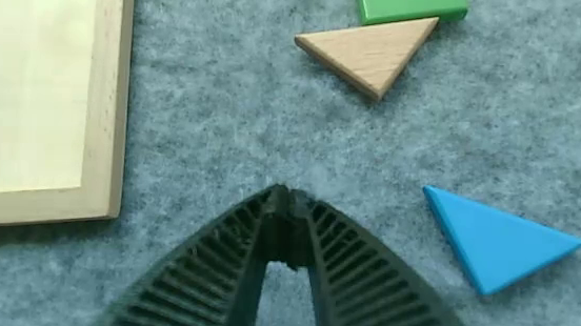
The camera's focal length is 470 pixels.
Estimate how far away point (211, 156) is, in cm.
15.6
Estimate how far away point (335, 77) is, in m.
0.16
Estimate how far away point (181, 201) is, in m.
0.15
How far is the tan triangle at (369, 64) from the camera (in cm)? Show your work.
True span ≈ 2.4 cm
Edge pixels: (365, 26), (374, 98)
Span in the image = √((374 - 365)² + (98 - 26)²) = 73 px
Distance from the camera = focal length · true span / span in the image = 470 · 2.4 / 73 = 15.5 cm
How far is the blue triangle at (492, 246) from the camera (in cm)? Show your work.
True span ≈ 2.3 cm
Edge pixels: (478, 288), (504, 213)
Span in the image = √((504 - 478)² + (288 - 213)²) = 79 px
Distance from the camera = focal length · true span / span in the image = 470 · 2.3 / 79 = 13.7 cm
